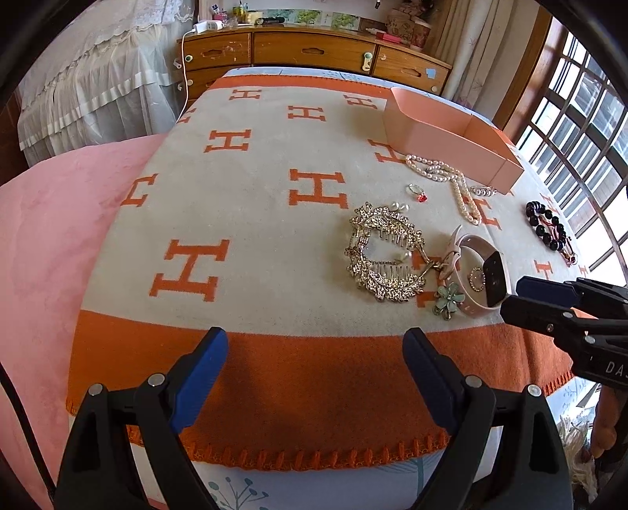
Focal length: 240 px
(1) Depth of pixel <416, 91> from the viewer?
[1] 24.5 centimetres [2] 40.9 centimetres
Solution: 2
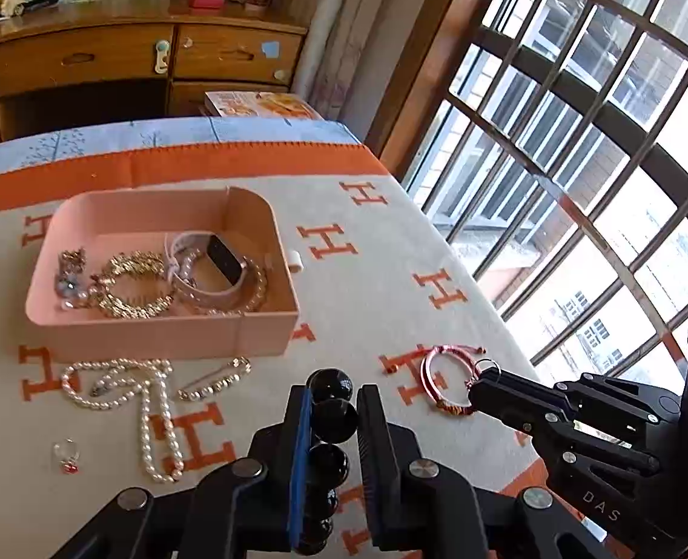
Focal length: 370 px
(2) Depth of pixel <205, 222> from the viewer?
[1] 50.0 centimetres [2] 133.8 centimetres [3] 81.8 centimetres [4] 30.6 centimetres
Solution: 4
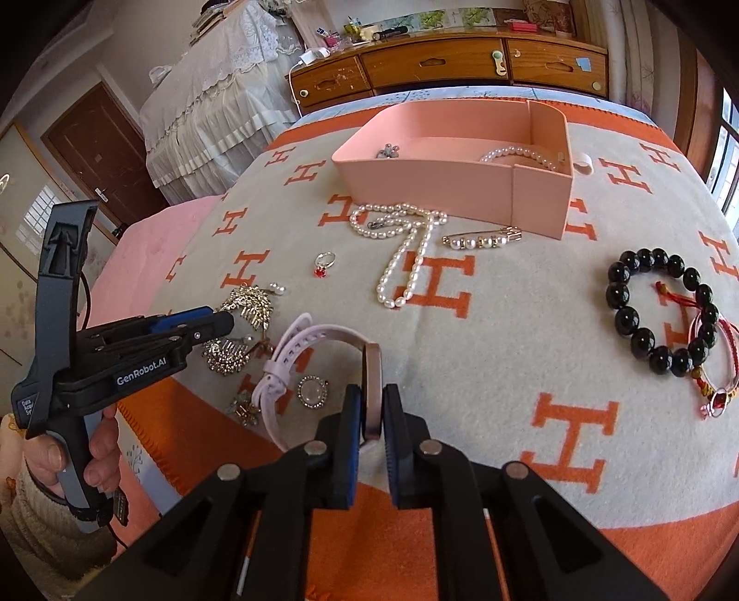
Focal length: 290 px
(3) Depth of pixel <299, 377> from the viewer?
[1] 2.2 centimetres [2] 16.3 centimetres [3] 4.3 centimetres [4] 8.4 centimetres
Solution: 2
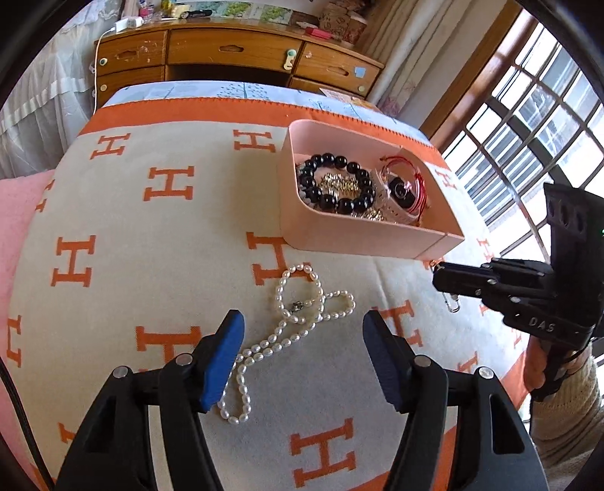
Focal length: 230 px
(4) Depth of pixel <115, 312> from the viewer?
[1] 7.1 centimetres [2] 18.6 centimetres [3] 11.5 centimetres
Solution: 3
